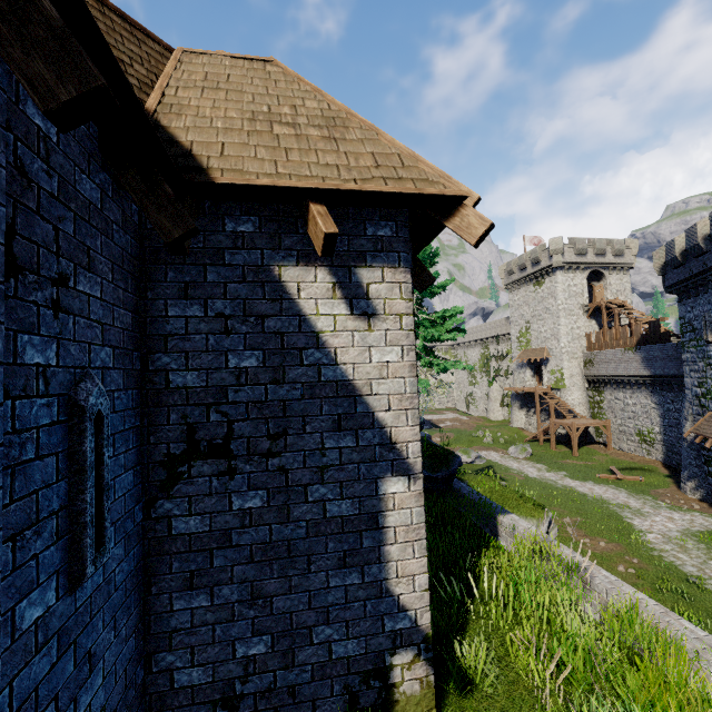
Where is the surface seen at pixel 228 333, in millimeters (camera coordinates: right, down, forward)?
(-1376, -246, 3846)

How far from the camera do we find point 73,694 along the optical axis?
7.92ft

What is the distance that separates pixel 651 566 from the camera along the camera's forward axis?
1577cm

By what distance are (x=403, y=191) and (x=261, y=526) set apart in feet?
12.5

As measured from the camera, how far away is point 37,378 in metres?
2.16

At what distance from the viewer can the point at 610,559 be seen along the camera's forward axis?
1653cm

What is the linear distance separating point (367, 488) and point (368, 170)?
3.52m

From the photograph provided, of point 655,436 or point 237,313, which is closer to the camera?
point 237,313

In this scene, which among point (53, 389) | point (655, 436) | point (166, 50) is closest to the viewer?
point (53, 389)

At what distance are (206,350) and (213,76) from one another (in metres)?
4.03

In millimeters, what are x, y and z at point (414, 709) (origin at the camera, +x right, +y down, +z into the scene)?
(650, 3930, 3961)

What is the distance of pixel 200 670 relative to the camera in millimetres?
3605

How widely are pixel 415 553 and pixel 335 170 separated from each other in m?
4.34

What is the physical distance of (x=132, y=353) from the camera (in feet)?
11.4

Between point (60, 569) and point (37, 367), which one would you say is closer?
point (37, 367)

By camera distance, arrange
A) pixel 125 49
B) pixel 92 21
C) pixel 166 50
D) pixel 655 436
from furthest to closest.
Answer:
pixel 655 436
pixel 166 50
pixel 125 49
pixel 92 21

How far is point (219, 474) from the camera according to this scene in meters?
3.75

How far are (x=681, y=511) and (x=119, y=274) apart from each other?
30163 mm

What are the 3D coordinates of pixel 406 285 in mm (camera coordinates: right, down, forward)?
(605, -844, 4254)

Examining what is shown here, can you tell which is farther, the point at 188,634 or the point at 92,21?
the point at 188,634

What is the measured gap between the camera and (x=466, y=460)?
3359cm

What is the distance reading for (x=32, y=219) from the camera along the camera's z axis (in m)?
2.17

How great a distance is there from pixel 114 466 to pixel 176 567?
136 cm
